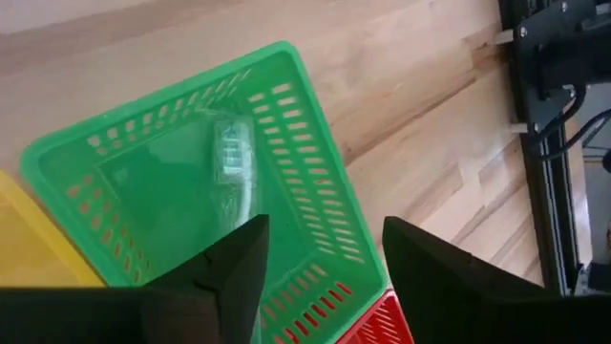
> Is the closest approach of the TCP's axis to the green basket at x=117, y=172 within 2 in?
no
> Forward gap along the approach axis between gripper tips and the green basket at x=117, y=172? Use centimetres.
5.1 cm
